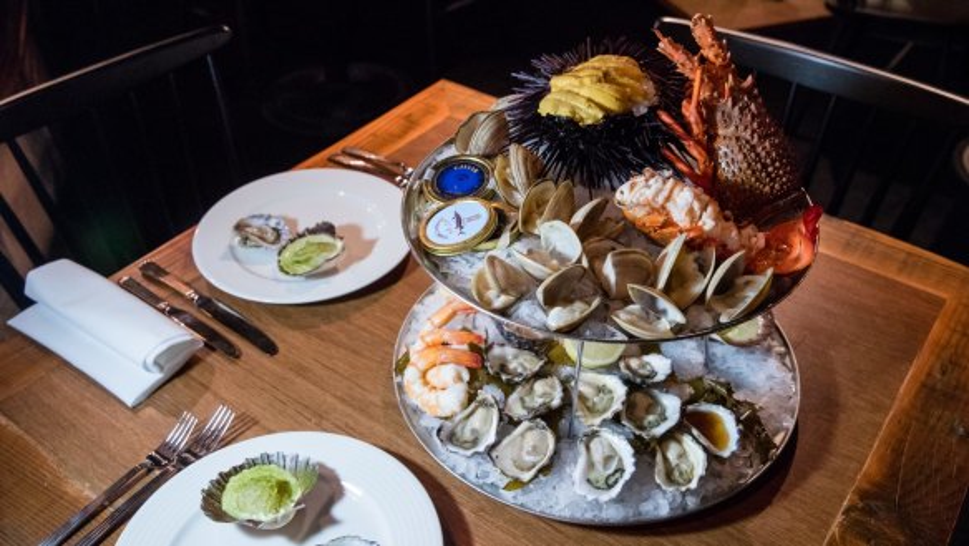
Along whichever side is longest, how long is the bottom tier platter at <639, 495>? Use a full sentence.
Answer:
Tip to tip, the bottom tier platter at <639, 495> measures about 33.9 cm.
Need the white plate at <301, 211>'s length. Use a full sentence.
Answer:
Measured along its longest side, the white plate at <301, 211> is about 22.9 cm.
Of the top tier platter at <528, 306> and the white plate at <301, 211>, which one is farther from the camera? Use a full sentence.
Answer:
Depth comparison of the white plate at <301, 211> and the top tier platter at <528, 306>: the farther is the white plate.
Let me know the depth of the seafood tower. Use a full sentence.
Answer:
Measured from the camera, the seafood tower is 76.9 cm away.
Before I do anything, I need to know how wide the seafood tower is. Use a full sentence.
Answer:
The real width of the seafood tower is roughly 32.5 cm.
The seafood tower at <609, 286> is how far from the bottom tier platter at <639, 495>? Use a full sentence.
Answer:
Going straight from the bottom tier platter at <639, 495> to the seafood tower at <609, 286> covers 17.9 cm.
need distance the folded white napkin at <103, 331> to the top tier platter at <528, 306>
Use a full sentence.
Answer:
The folded white napkin at <103, 331> and the top tier platter at <528, 306> sit about 41.6 cm from each other.
